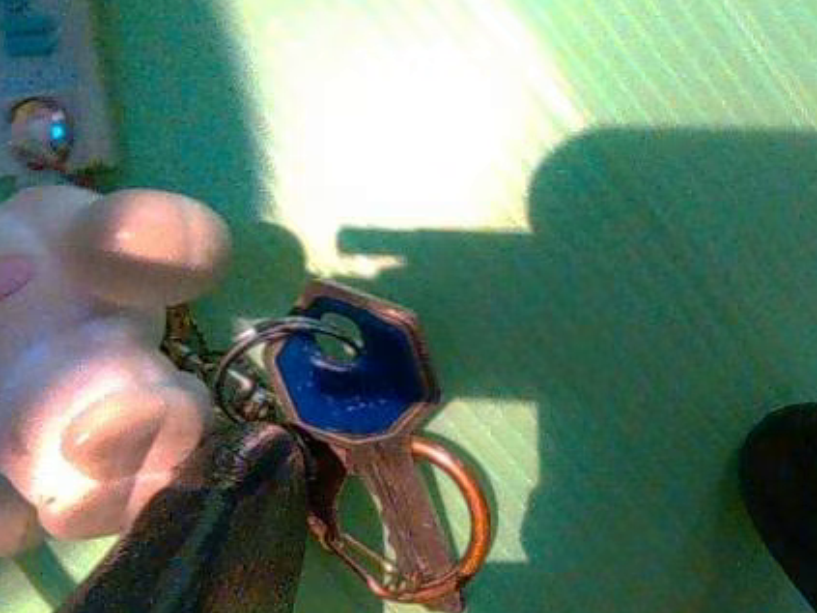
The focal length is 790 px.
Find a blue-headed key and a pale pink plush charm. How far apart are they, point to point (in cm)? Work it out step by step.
Blue-headed key: pixel (354, 385), depth ≈ 10.0 cm
Pale pink plush charm: pixel (39, 352), depth ≈ 7.8 cm
Gap in the image plane ≈ 2.8 cm
Depth gap = 10.0 - 7.8 = 2.2 cm
Total distance = sqrt(gap in the image plane^2 + depth gap^2) = sqrt(2.8^2 + 2.2^2) = 3.6 cm
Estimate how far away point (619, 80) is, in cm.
9.7
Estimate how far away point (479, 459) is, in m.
0.105
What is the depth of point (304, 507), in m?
0.094
